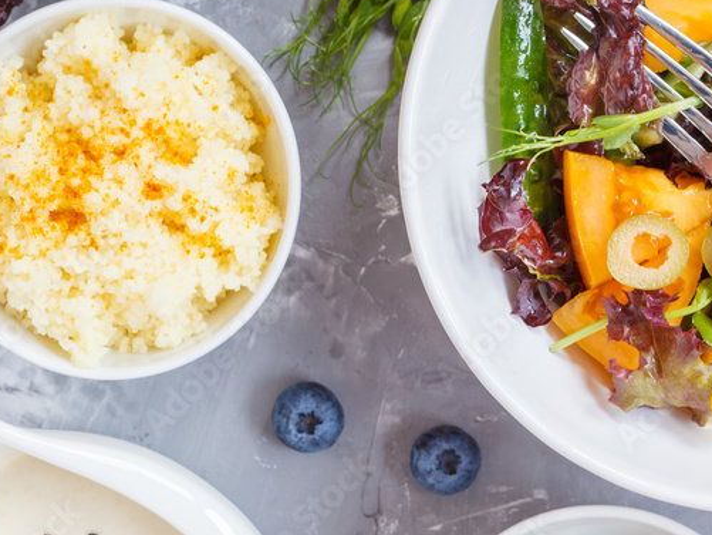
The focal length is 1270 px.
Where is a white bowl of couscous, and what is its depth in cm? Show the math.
Position in the image: (111, 188)
Edges: (49, 367), (174, 6)
Span in the image = sqrt((174 - 49)^2 + (367 - 6)^2) = 382 px
Actual span: about 10.2 cm
Depth = focal length * actual span / span in the image = 1270 * 10.2 / 382 = 33.9 cm
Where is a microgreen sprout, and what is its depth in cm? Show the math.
Position in the image: (591, 133)
Edges: (489, 158), (698, 101)
Span in the image = sqrt((698 - 489)^2 + (158 - 101)^2) = 217 px
Actual span: about 5.3 cm
Depth = focal length * actual span / span in the image = 1270 * 5.3 / 217 = 31.0 cm
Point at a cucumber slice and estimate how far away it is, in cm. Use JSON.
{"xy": [526, 90], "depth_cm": 32.0}
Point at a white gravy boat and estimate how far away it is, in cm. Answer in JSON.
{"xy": [201, 518], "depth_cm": 34.4}
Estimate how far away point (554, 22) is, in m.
0.322
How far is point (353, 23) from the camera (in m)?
0.365
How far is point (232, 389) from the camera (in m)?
0.385
